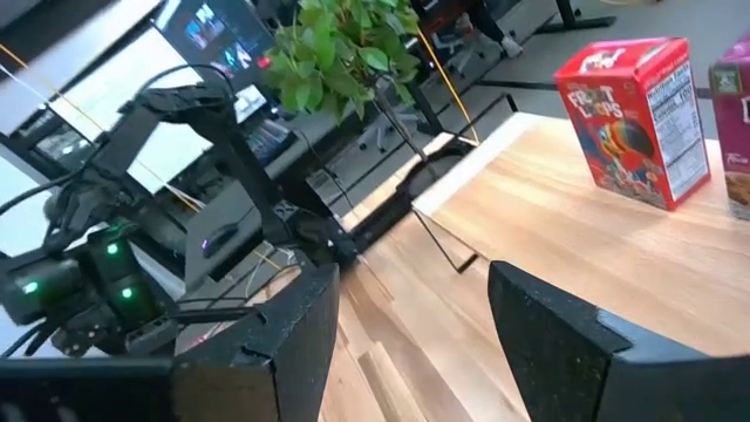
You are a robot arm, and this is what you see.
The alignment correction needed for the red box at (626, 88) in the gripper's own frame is 14.9 centimetres right and 4.4 centimetres up.
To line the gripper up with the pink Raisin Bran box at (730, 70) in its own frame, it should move 17.2 centimetres right and 5.5 centimetres up.
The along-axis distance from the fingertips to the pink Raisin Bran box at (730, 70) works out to 11.6 centimetres.
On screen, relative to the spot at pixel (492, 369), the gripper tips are higher.
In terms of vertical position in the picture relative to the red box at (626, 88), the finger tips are further down.
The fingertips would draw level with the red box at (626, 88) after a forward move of 16.4 centimetres.
